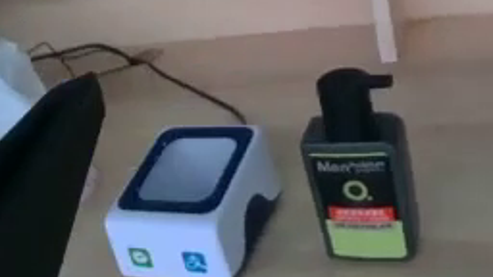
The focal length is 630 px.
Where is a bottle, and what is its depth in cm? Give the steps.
Pixel: (353, 145)
Edges: (308, 172), (409, 159)
Apparent size = √((409 − 308)² + (172 − 159)²) = 102 px
Actual size ≈ 6.3 cm
Distance from the camera = focal length × actual size / apparent size = 630 × 6.3 / 102 = 38.9 cm
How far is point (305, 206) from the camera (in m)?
0.49
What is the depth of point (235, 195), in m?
0.44
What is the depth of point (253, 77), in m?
0.70
